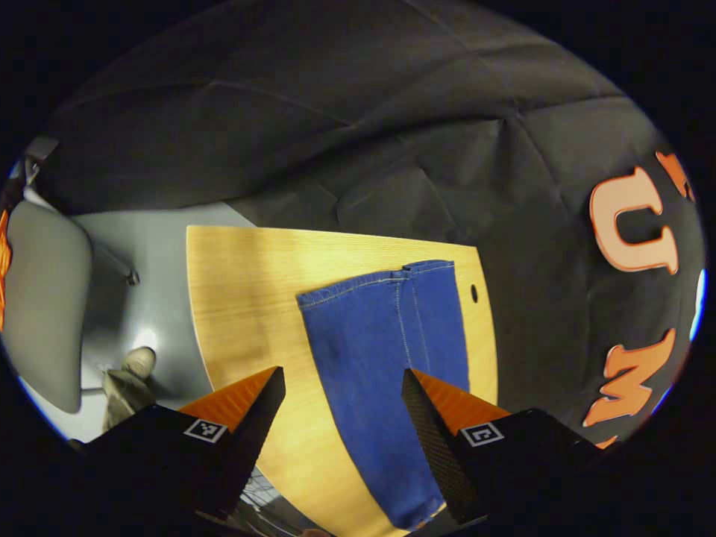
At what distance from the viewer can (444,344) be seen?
465 millimetres

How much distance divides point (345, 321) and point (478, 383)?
2.014 ft

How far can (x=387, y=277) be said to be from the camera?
0.355 meters

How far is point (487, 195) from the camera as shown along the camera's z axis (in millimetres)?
700

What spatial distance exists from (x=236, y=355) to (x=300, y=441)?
0.443ft

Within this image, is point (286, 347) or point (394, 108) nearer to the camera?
point (286, 347)

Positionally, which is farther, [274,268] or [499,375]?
[499,375]

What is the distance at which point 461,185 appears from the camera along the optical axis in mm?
708

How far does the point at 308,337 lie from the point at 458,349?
1.414ft

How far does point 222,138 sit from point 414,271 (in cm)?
59.0

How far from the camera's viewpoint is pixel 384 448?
0.836 ft

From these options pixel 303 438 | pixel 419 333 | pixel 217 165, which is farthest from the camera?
pixel 217 165

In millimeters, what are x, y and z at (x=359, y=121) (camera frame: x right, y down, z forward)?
(9, -456, 540)

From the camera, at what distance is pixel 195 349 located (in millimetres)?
745

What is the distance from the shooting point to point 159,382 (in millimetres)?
585

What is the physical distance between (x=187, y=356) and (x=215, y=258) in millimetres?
859

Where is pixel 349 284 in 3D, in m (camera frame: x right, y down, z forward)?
(-0.011, 0.023, 0.295)

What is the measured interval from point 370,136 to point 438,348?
680 mm

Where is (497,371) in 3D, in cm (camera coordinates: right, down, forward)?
(57.5, 46.9, 77.1)

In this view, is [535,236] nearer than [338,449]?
No

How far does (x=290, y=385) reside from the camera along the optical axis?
20.9 centimetres

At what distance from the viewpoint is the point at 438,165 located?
2.240ft

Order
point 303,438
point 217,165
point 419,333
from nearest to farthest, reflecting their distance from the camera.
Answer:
point 303,438, point 419,333, point 217,165
